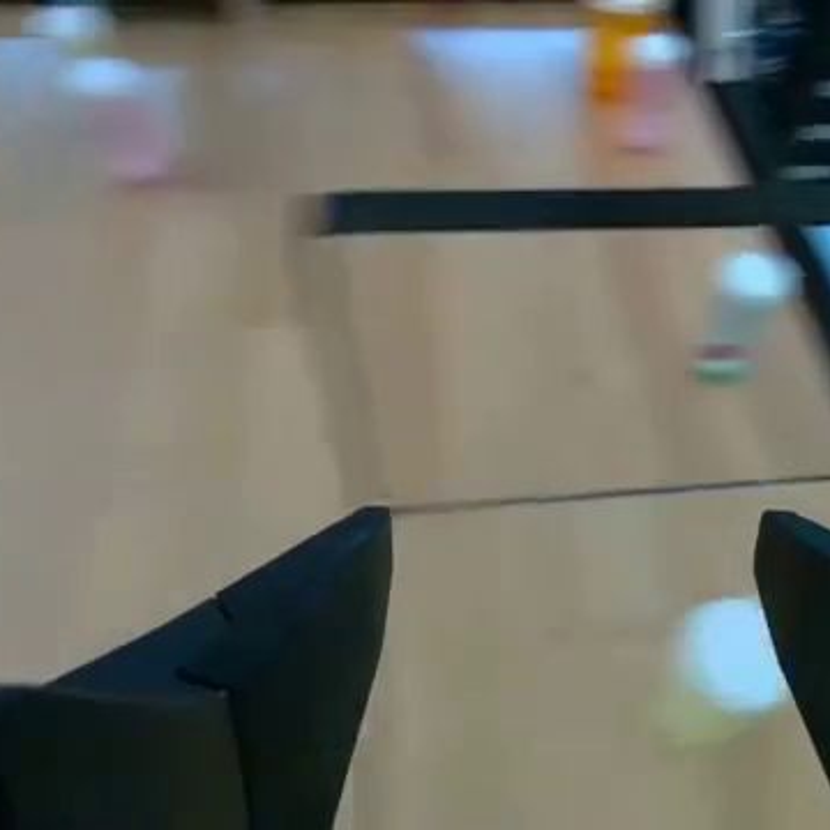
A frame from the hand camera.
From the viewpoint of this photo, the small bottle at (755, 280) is 30.6 cm away.
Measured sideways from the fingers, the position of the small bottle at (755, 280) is 9.1 cm to the right.
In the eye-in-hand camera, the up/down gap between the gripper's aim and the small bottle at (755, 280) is 0.6 cm up.
